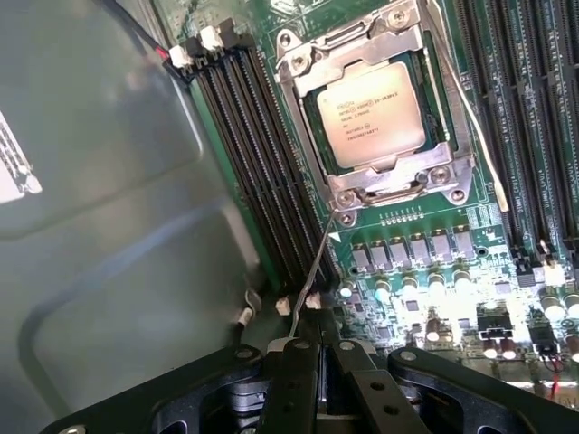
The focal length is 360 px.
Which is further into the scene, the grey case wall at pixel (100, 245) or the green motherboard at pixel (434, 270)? green motherboard
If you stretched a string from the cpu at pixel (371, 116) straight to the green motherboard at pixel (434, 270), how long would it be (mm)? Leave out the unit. 88
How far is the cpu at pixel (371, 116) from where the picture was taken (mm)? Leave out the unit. 163
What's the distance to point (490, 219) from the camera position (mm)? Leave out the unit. 169
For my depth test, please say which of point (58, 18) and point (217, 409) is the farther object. point (58, 18)
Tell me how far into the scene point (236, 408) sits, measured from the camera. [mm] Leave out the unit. 99
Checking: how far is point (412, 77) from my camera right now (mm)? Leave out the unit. 154
